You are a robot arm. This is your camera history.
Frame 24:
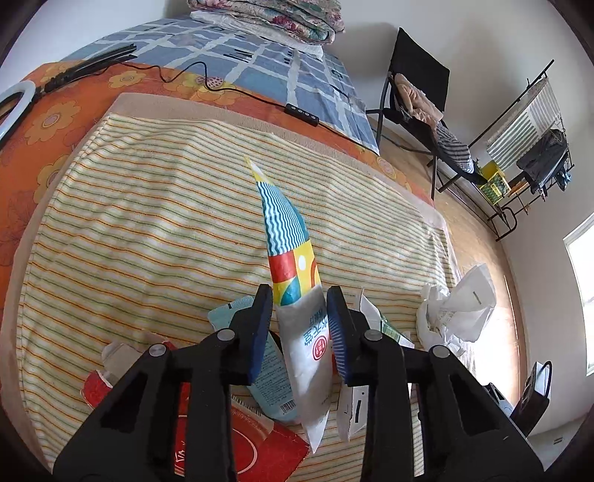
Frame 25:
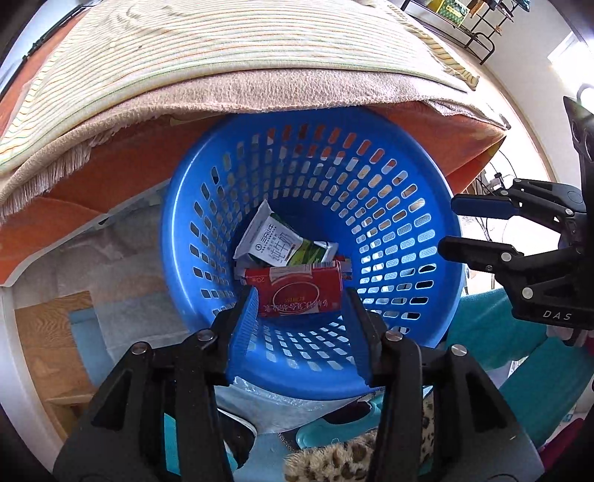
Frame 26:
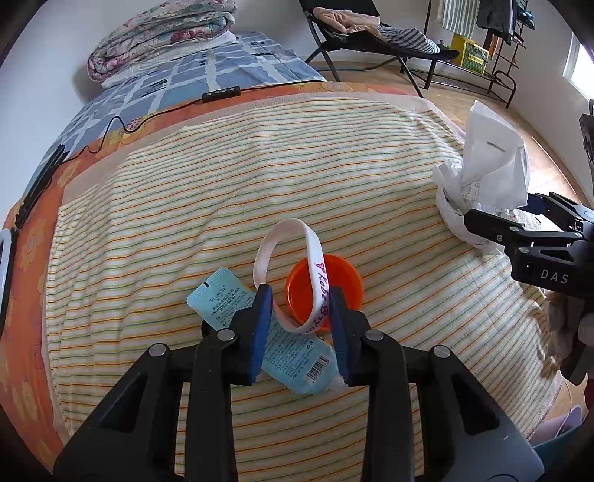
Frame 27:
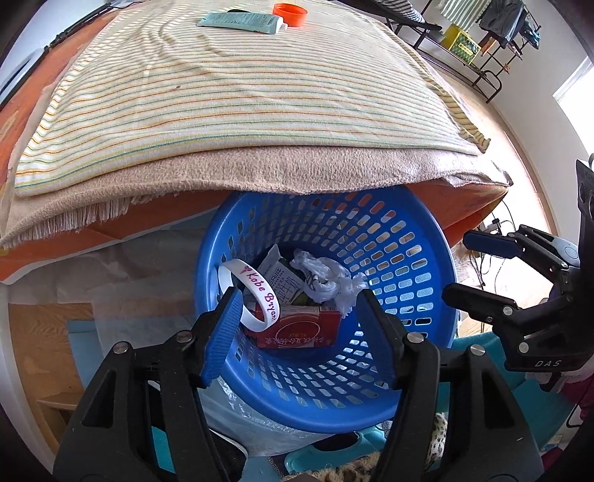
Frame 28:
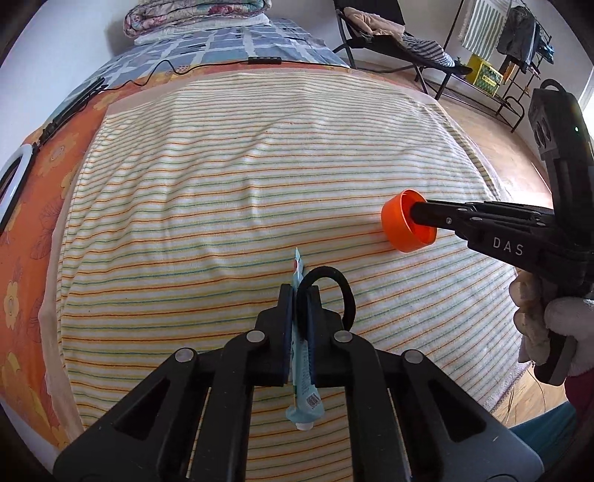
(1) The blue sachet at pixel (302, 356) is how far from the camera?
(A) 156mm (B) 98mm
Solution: B
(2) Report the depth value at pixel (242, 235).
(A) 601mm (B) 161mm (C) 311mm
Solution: B
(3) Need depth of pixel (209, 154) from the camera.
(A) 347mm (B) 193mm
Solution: B
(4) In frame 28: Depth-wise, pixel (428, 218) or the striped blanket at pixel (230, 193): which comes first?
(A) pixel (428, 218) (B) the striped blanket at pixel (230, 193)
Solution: A
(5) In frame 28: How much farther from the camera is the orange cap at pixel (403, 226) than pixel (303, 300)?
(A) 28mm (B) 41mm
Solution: B
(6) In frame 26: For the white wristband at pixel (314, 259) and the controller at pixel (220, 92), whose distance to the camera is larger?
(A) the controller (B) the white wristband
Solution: A
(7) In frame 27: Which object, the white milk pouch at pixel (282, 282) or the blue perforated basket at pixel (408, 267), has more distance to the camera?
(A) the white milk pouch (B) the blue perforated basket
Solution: A
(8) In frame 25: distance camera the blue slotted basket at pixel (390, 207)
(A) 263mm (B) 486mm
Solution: A
